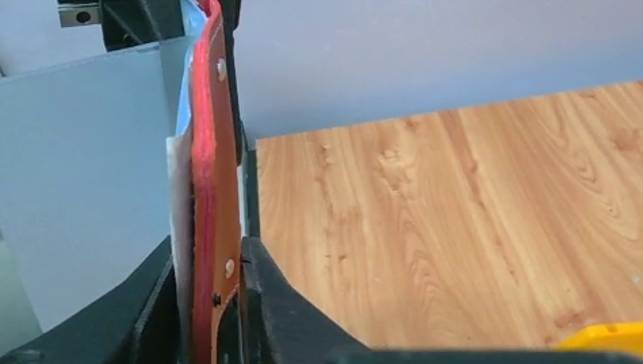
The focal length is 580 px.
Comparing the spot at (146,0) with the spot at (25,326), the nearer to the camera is the spot at (146,0).
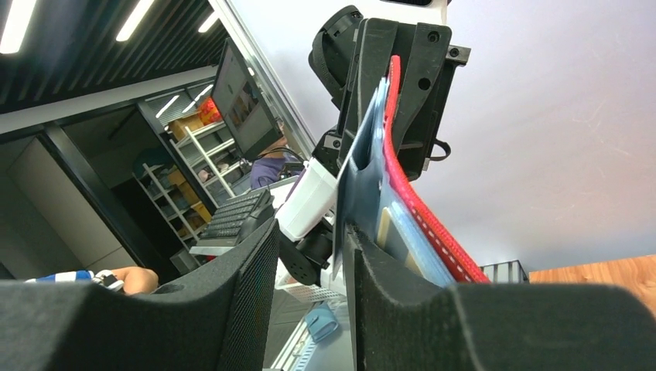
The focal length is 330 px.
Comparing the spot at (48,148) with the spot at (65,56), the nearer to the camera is the spot at (65,56).
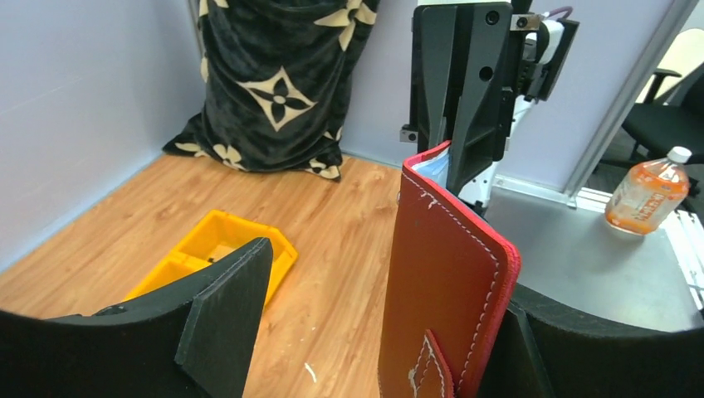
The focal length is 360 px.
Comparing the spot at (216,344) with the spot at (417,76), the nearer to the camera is the spot at (216,344).
